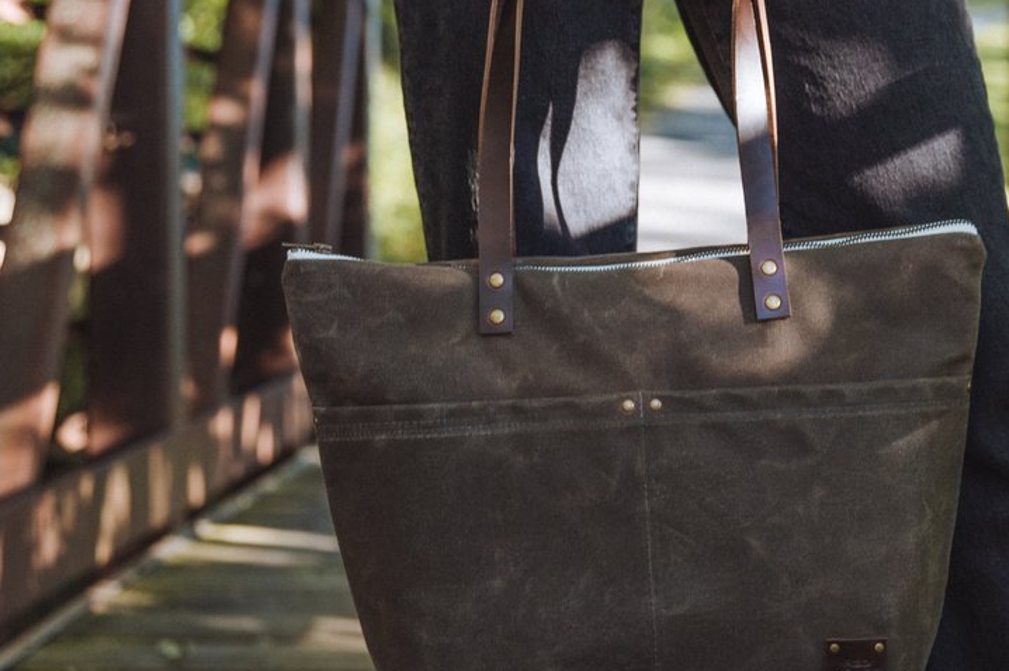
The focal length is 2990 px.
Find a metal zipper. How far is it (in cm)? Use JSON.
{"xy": [678, 257], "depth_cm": 187.2}
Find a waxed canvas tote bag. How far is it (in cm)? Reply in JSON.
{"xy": [644, 456], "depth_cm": 186.3}
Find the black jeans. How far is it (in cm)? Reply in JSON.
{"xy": [849, 169], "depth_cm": 201.3}
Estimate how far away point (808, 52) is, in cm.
200.1
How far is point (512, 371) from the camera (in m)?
1.857
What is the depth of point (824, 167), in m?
2.023
